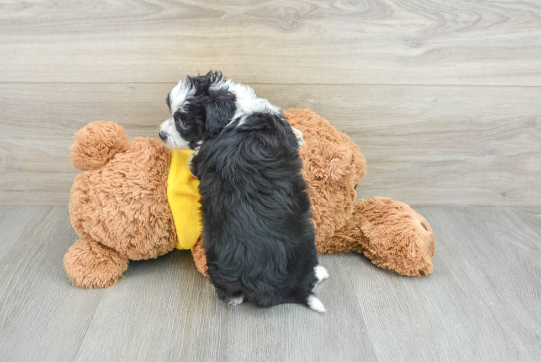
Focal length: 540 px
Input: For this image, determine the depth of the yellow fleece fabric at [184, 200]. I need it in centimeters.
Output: 68.1 cm.
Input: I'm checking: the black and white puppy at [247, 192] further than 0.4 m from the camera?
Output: Yes.
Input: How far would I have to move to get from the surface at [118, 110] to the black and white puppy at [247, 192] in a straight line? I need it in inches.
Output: 11.5 in.
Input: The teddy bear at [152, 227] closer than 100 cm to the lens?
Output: Yes.
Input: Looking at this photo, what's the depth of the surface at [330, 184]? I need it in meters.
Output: 0.711 m.
